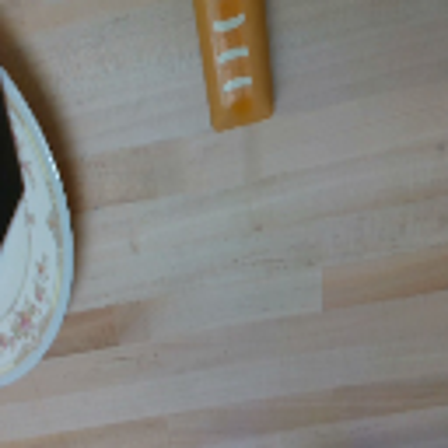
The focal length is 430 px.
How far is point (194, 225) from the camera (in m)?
0.293
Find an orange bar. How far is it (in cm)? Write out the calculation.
Pixel: (236, 61)
Edges: (204, 65), (267, 58)
Size in pixels = √((267 - 204)² + (65 - 58)²) = 63 px
Real size ≈ 3.6 cm
Distance = focal length × real size / size in pixels = 430 × 3.6 / 63 = 24.6 cm
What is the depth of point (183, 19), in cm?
25.1
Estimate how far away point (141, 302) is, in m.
0.314
